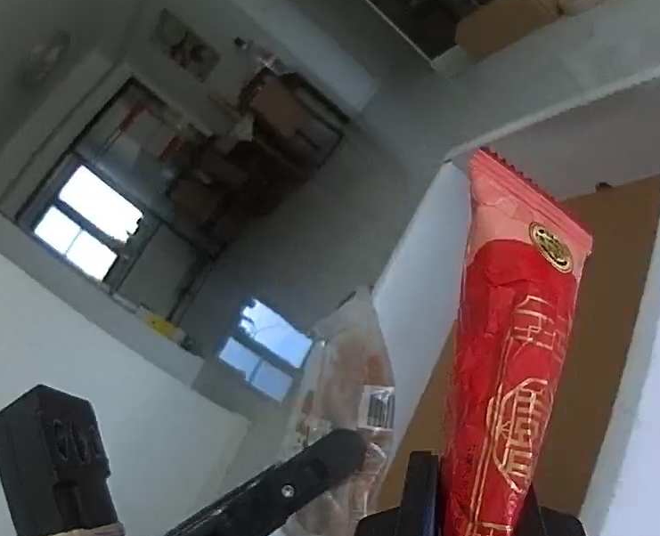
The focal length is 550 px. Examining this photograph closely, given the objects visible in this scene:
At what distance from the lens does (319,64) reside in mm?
4398

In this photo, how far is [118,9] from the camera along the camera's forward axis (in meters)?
4.17

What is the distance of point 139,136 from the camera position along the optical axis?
498.5 cm

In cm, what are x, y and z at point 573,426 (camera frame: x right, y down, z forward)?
(17.1, 11.3, 35.4)

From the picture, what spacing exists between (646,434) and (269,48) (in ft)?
14.98

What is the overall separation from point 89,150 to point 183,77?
110.9 centimetres

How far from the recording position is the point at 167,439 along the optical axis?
210.3 centimetres

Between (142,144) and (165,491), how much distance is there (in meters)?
3.77

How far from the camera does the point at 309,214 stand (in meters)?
3.80

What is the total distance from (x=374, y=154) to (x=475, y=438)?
345.1cm

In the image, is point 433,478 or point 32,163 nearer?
point 433,478

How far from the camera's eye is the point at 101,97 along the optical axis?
485.6 centimetres

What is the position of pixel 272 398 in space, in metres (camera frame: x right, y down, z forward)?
(-0.258, 0.554, 2.335)

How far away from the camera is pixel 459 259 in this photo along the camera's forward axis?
22.71 inches

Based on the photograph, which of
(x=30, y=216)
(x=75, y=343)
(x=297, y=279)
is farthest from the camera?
(x=30, y=216)

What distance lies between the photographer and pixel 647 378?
0.23 metres

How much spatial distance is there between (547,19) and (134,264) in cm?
384.4

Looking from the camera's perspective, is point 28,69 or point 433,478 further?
point 28,69

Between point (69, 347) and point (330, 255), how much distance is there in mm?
1418

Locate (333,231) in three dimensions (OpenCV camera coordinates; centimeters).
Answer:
(1.7, -20.1, 308.8)

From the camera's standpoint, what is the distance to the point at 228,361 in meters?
3.13

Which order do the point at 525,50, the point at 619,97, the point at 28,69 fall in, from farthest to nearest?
1. the point at 28,69
2. the point at 525,50
3. the point at 619,97

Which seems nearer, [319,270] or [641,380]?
[641,380]
